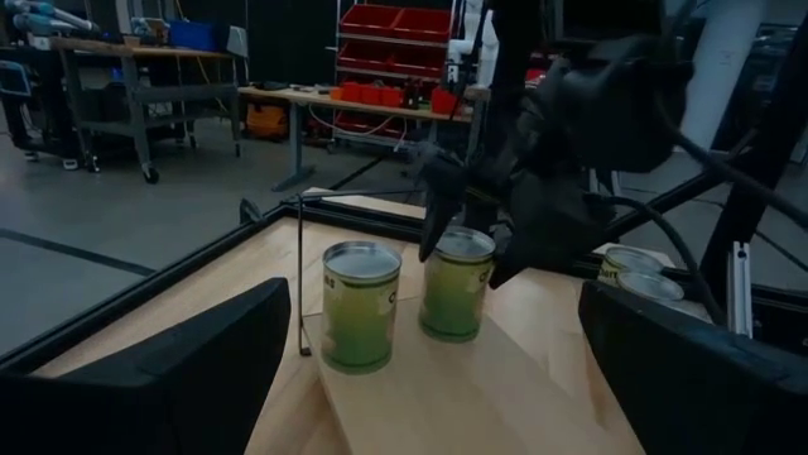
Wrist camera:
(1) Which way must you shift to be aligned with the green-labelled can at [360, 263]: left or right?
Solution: Left.
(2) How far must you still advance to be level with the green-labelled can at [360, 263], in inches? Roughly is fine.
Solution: 9 inches.
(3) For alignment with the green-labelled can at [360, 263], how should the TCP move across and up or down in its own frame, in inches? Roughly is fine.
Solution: Left: 2 inches / down: 3 inches.
